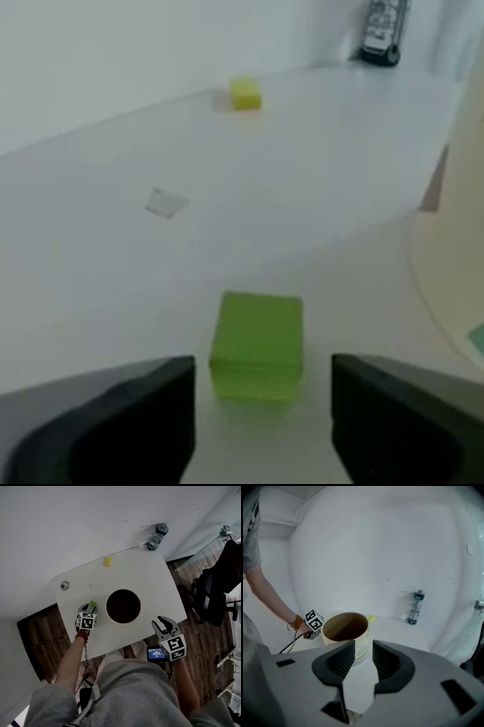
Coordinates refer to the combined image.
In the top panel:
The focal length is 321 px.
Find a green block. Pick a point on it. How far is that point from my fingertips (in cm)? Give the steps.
Where the fingertips would meet: pixel (284, 350), depth ≈ 11.0 cm
Green block: pixel (256, 346), depth ≈ 10.8 cm
Forward = object depth − fingertip depth = 10.8 − 11.0 = -0.2 cm
Right of the fingertips ≈ -1.0 cm
Down from the fingertips ≈ -0.3 cm
Distance = √(forward² + right² + down²) = √((-0.2)² + (-1.0)² + (-0.3)²) = 1.1 cm
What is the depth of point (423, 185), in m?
0.25
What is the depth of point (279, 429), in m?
0.11
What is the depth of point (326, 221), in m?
0.21
